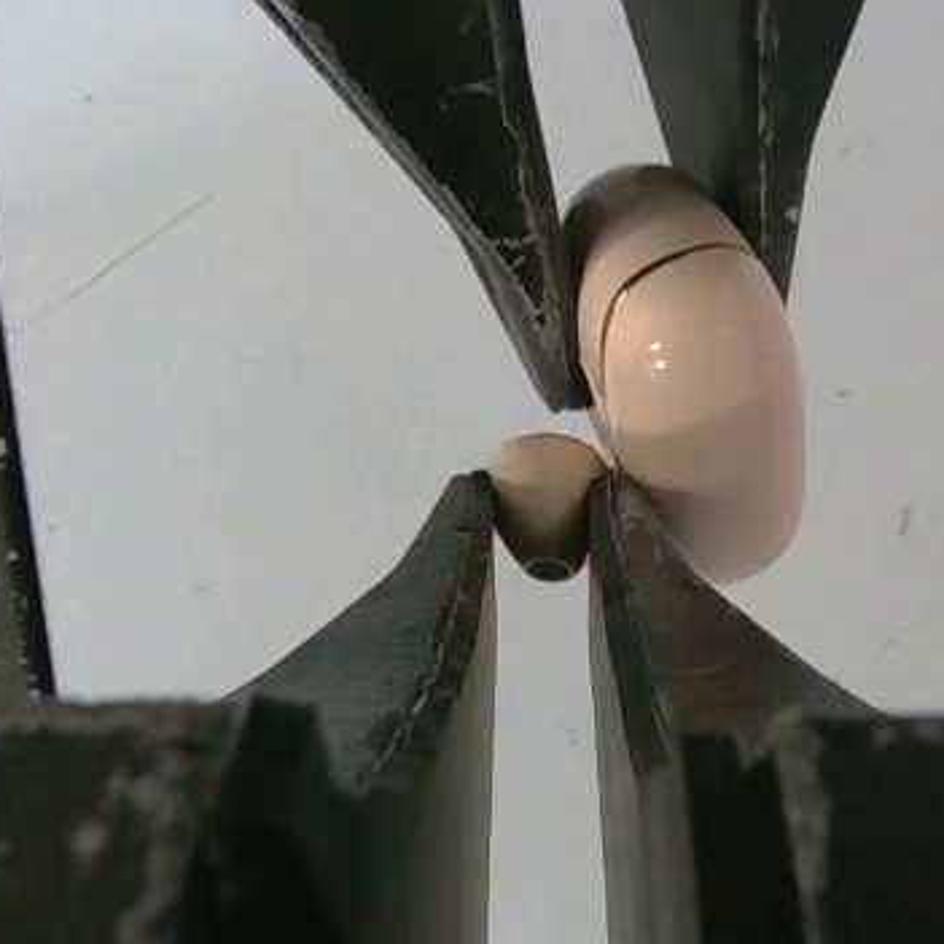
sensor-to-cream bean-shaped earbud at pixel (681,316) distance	5.1 inches
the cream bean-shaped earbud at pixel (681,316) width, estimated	1.0 inches
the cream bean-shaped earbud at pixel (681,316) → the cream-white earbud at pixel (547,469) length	1.0 inches
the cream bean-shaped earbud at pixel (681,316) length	2.1 inches
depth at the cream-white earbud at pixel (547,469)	5.6 inches
